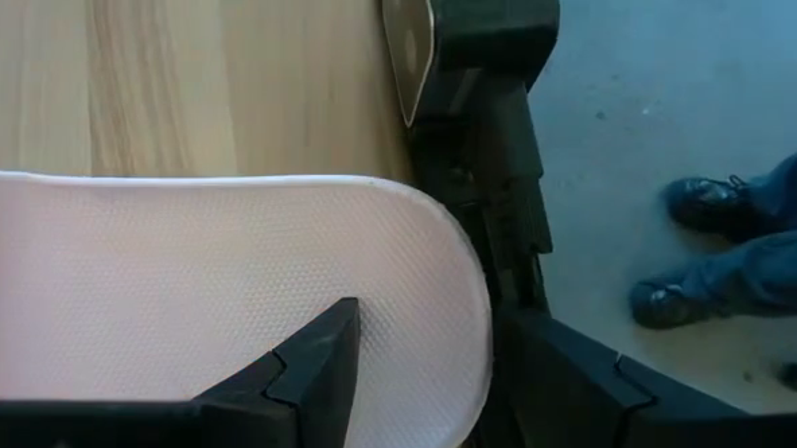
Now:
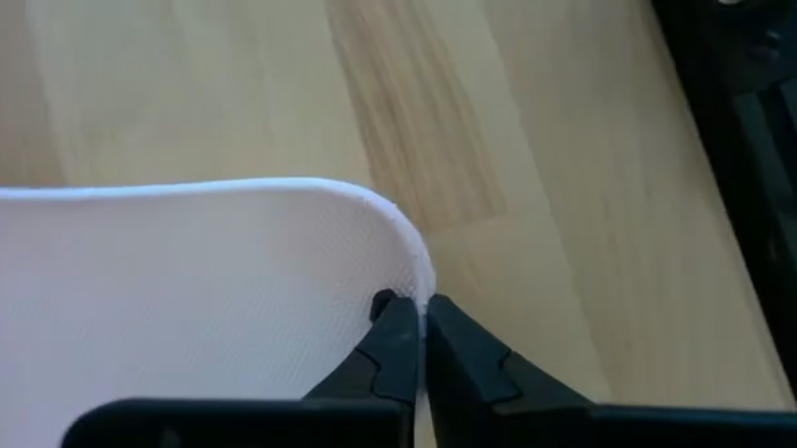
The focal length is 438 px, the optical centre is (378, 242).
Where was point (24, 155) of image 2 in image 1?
out of view
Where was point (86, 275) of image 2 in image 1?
out of view
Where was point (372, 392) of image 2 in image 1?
on the gripper
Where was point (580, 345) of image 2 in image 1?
hidden
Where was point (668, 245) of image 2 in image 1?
hidden
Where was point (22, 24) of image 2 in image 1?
out of view
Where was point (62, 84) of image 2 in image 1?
out of view
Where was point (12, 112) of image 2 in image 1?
out of view
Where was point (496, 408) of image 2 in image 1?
on the gripper
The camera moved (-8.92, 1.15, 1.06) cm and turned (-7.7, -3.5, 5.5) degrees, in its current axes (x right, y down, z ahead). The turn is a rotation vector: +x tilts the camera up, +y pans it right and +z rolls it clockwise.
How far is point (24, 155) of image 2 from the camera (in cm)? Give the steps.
Same point in image 1: out of view, so can't triangulate
Depth by eye ≈ 13.7 cm
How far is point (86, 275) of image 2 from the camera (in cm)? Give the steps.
Same point in image 1: out of view, so can't triangulate
Depth by eye ≈ 13.2 cm
